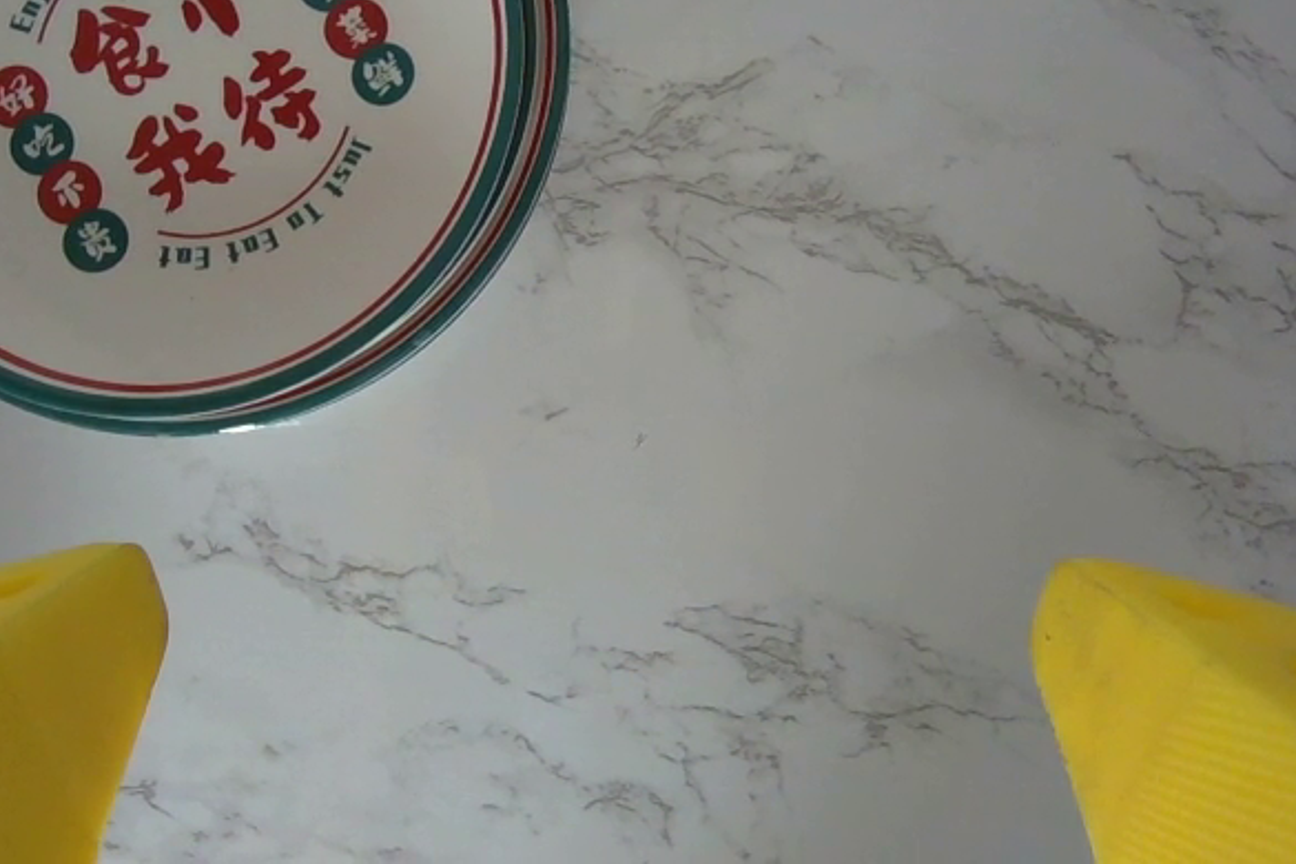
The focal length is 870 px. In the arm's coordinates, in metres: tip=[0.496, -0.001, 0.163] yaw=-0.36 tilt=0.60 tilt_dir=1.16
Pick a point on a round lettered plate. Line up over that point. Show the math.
Round lettered plate: at (207, 60)
Spot straight below the gripper: (586, 479)
Error right in the image ≈ -0.099 m
Error up in the image ≈ 0.110 m
Image right, in the arm's axes = (cos(yaw), sin(yaw)) = (cos(-0.36), sin(-0.36)) = (0.936, -0.352)
Image up, in the arm's axes = (-sin(yaw), cos(yaw)) = (0.352, 0.936)
Move = error right × image right + error up × image up = -0.099 × (0.936, -0.352) + 0.110 × (0.352, 0.936) = (-0.054, 0.138) m
Goal = tip + move = (0.496, -0.001) + (-0.054, 0.138) = (0.442, 0.137) m
Length of the move = √((-0.054)² + 0.138²) = 0.148 m
Already lined up (within 0.02 m)? 0.148 ≥ 0.02, so no
